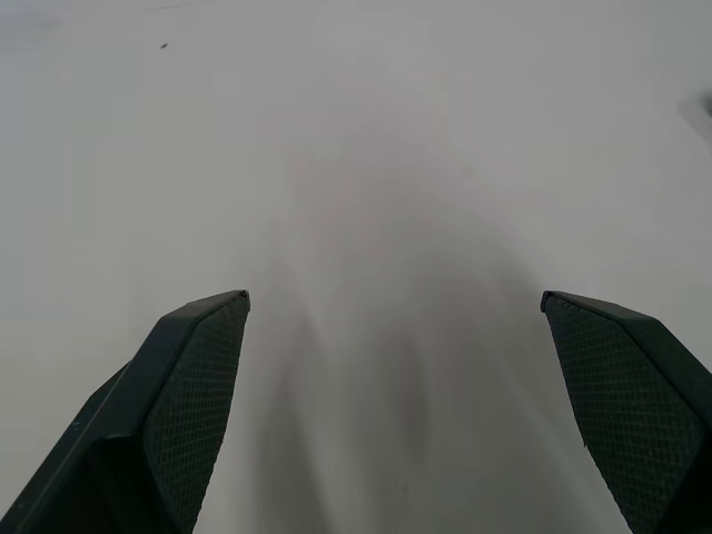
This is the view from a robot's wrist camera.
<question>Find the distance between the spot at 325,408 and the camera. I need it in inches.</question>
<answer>roughly 5 in</answer>
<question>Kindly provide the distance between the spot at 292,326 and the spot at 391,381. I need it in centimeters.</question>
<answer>roughly 3 cm</answer>
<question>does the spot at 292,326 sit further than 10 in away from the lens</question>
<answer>nope</answer>
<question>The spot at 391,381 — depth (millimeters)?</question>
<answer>roughly 119 mm</answer>
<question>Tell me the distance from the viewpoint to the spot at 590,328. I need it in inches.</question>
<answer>roughly 3 in</answer>
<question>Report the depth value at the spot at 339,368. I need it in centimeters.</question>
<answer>roughly 12 cm</answer>
